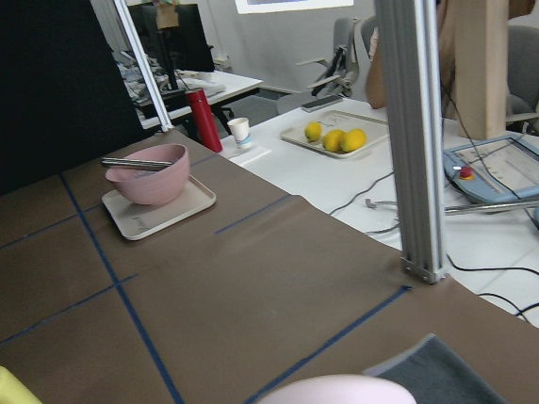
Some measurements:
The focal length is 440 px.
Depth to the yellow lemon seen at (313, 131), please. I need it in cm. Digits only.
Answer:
143.3
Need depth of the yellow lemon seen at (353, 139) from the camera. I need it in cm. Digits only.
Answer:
130.2
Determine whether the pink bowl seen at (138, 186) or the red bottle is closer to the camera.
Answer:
pink bowl
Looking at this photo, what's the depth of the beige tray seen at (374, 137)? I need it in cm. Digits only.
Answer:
137.3
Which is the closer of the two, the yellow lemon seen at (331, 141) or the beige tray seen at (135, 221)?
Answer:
beige tray
